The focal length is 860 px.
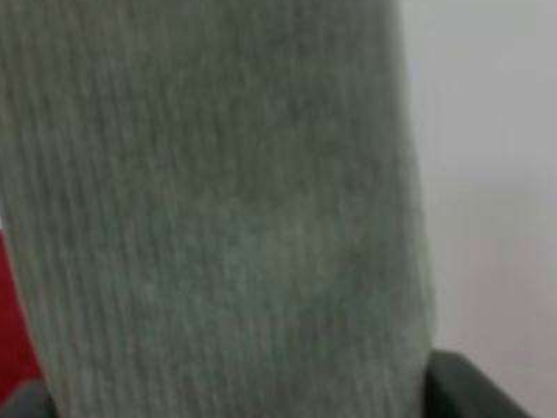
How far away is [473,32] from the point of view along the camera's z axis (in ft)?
1.212

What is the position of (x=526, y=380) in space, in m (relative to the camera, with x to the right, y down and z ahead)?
(0.120, 0.083, 0.417)

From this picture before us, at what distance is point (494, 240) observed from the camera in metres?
0.398

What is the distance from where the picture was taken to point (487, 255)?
401 millimetres

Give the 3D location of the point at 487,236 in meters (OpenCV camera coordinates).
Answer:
(0.096, 0.013, 0.398)

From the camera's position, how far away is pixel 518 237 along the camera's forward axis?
39.3 cm

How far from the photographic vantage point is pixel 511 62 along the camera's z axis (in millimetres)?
368

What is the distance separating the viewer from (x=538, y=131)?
374mm

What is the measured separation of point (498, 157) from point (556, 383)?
0.115m

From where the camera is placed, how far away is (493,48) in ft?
1.209

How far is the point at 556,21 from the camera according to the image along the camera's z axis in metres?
0.357

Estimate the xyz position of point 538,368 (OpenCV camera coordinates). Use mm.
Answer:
(124, 76, 413)

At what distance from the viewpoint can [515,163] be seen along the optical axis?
382 mm
